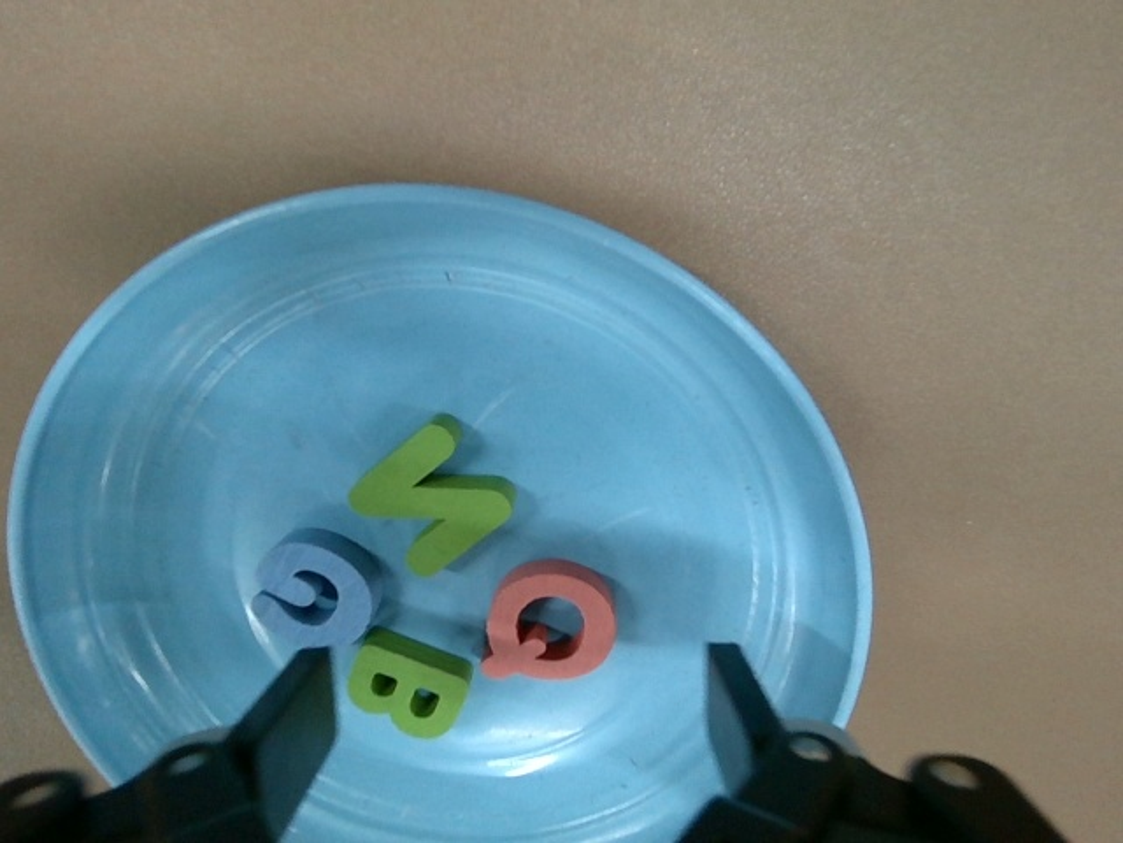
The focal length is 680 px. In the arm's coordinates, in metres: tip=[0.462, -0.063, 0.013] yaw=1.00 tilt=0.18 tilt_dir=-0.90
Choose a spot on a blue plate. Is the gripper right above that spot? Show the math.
Blue plate: pixel (632, 422)
Where the gripper would land: (525, 646)
Gap right in the image: about 0.027 m
Gap up in the image: about 0.059 m
Image right, in the arm's axes = (cos(yaw), sin(yaw)) = (cos(1.00), sin(1.00)) = (0.540, 0.841)
Image up, in the arm's axes = (-sin(yaw), cos(yaw)) = (-0.841, 0.540)
Move = gap right * image right + gap up * image up = 0.027 * (0.540, 0.841) + 0.059 * (-0.841, 0.540) = (-0.035, 0.055) m
Goal = tip + move = (0.462, -0.063) + (-0.035, 0.055) = (0.427, -0.008) m
Distance to move = sqrt((-0.035)^2 + 0.055^2) = 0.065 m
Lined up (within 0.02 m)? 0.065 >= 0.02, so no
